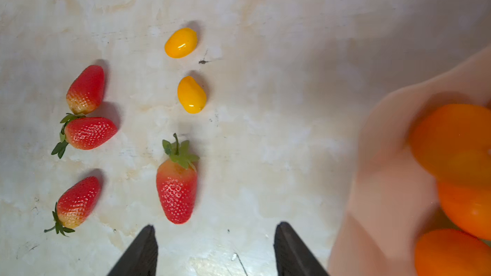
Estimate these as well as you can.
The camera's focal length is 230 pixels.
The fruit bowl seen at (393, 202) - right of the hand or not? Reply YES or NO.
YES

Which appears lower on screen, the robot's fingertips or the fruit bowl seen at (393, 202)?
the robot's fingertips

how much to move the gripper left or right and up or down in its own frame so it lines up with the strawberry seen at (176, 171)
3.9 cm to the left and 6.1 cm down

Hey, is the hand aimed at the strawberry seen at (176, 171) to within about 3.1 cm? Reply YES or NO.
NO

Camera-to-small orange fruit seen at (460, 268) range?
13.6 cm

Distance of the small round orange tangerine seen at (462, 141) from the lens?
12.3 cm

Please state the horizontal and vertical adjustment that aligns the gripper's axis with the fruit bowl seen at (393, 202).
11.9 cm to the right and 3.8 cm down

